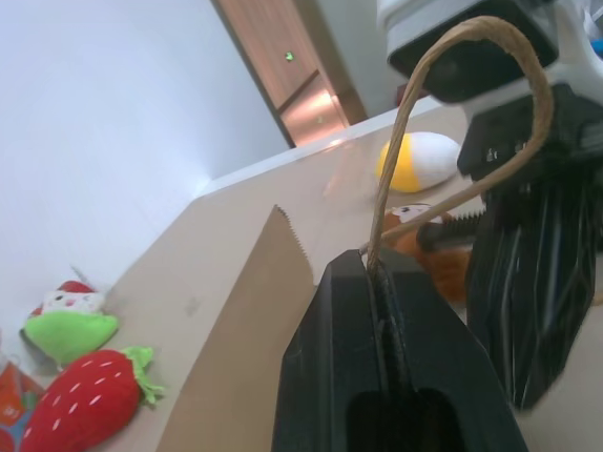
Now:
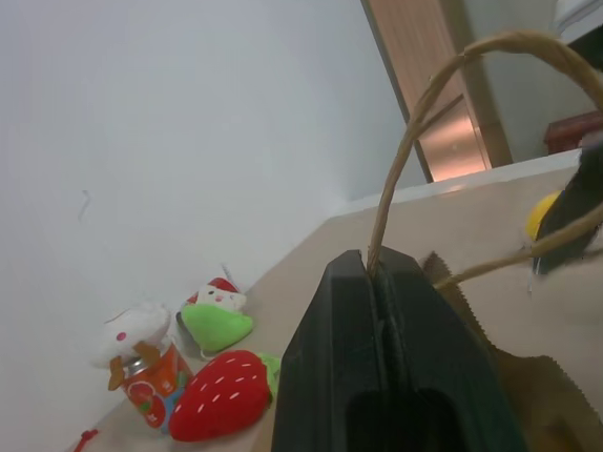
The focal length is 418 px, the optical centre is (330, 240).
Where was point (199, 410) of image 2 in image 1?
[54, 427]
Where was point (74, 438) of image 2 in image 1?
out of view
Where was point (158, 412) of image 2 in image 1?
[3, 445]
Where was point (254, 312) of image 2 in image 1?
[119, 310]
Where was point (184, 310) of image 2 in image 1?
[29, 325]
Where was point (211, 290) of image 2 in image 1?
[59, 295]
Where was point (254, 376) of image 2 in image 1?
[118, 374]
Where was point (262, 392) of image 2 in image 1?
[130, 389]
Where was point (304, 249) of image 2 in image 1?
[170, 235]
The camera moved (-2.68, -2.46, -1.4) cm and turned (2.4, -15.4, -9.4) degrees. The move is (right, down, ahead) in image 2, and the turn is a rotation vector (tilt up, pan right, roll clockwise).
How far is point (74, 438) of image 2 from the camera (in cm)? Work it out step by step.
Match in image 1: out of view, so can't triangulate
Depth by eye: about 50.1 cm
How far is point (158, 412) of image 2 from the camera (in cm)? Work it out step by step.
Match in image 1: (3, 445)
Lens distortion: too large to triangulate
Depth by eye: about 41.8 cm
